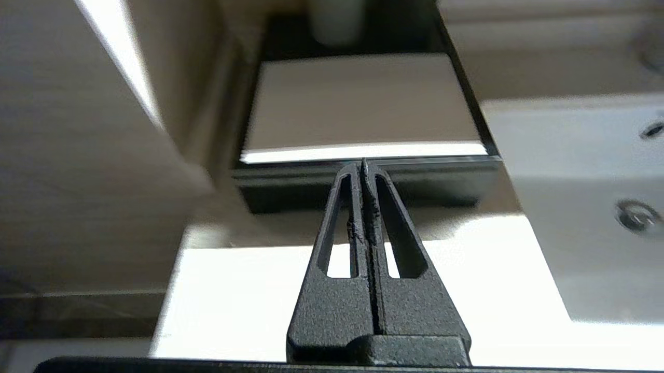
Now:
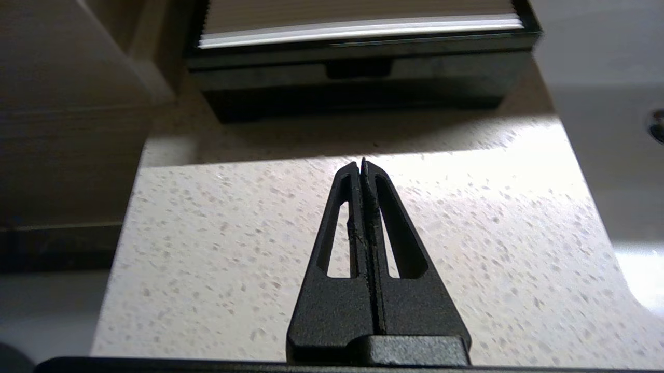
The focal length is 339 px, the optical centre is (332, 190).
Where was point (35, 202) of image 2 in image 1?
[68, 271]
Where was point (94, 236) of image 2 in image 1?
[113, 304]
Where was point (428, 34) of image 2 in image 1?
[416, 155]
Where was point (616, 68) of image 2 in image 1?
[577, 166]
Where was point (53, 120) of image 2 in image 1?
[110, 205]
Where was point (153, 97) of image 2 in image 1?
[196, 190]
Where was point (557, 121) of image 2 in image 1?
[523, 217]
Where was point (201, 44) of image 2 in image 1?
[245, 158]
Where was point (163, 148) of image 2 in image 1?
[203, 233]
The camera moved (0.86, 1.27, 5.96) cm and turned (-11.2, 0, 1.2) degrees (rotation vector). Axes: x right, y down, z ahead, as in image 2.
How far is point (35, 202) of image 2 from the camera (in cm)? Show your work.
In image 1: (68, 271)
Lens distortion: small
With the camera's turn undone = (68, 271) rotated by (11.2, 0, -1.2) degrees = (76, 209)
Parallax in x = 76 - 35 = 41 px
Pixels from centre = 76 - 332 = -256 px
Depth = (focal length * move right - pixels from centre * move ahead) / parallax = (339 * 0.86 - (-256) * 5.96) / 41 = (291.54 - (-1525.76)) / 41 = 1817.3 / 41 = 44.3 cm
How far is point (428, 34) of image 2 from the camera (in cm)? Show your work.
In image 1: (416, 155)
Lens distortion: small
With the camera's turn undone = (416, 155) rotated by (11.2, 0, -1.2) degrees = (418, 84)
Parallax in y = 84 - 34 = 50 px
Pixels from centre = 84 - 190 = -106 px
Depth = (focal length * move down - pixels from centre * move ahead) / parallax = (339 * 1.27 - (-106) * 5.96) / 50 = (430.53 - (-631.76)) / 50 = 1062.29 / 50 = 21.2 cm
